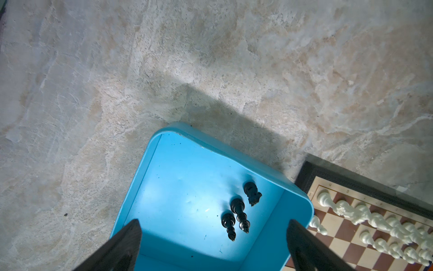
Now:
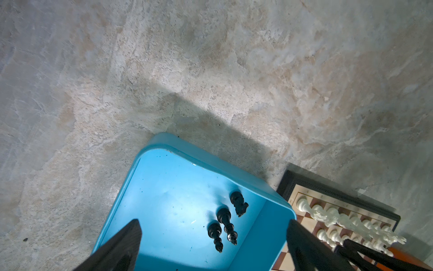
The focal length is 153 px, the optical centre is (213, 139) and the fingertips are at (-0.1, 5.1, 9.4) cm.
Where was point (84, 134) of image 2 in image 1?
[109, 124]
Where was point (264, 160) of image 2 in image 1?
[279, 150]
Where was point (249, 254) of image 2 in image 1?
[265, 246]
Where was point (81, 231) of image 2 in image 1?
[108, 211]
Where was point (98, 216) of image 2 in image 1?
[122, 198]
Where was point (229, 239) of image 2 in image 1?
[242, 227]
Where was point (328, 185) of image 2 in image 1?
[356, 180]
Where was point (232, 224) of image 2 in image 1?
[245, 214]
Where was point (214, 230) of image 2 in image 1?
[227, 220]
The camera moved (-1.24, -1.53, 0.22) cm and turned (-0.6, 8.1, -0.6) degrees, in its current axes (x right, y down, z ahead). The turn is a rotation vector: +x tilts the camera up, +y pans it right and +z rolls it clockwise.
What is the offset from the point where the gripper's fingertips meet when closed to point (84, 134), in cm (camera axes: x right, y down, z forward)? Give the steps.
In image 1: (109, 124)
Lens distortion: small
Corrected for the turn = (109, 124) rotated by (0.6, -8.1, 0.6) degrees = (74, 119)
Shift in y = 119 - 134 = -15 px
Pixels from centre = 119 - 139 = -20 px
Depth = (focal length * move down - pixels from centre * move ahead) / shift = (153 * (-1.53) - (-20) * 0.22) / (-15) = (-234.09 - (-4.4)) / (-15) = -229.69 / (-15) = 15.3 cm
Right of the camera = (x - centre x) * depth / focal length = (84 - 213) * 15.3 / 153 = -12.9 cm
Down from the camera = (y - centre y) * depth / focal length = (134 - 139) * 15.3 / 153 = -0.5 cm
Offset = (right, down, depth) - fingertips = (-12.9, -0.5, 15.3) - (-0.1, 5.1, 9.4) = (-12.8, -5.6, 5.9) cm
Would the fingertips close on that exact spot? no
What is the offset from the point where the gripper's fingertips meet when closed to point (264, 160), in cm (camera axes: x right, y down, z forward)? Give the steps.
In image 1: (279, 150)
Lens distortion: small, but non-square pixels can throw off triangulation
Estimated depth ~ 21.8 cm
Right of the camera ~ 7.2 cm
Down from the camera ~ 2.8 cm
Offset = (right, down, depth) - fingertips = (7.2, 2.8, 21.8) - (-0.1, 5.1, 9.4) = (7.3, -2.3, 12.4) cm
Would the fingertips close on that exact spot? no
